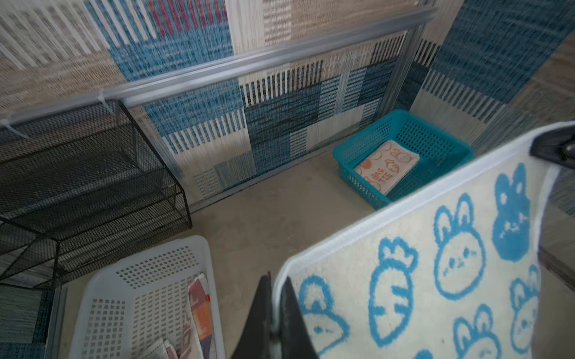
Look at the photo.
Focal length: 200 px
How far does the camera sit from the point at 378,91? Tell me briefly. Answer: The depth is 74.7 cm.
How far off is the point at 414,112 from whoever took this picture? Tell me briefly. Answer: I'd say 72.5 cm.
Depth comparison between the point at 467,300 and the point at 166,289: which is farther? Tell me briefly. Answer: The point at 166,289 sits farther back.
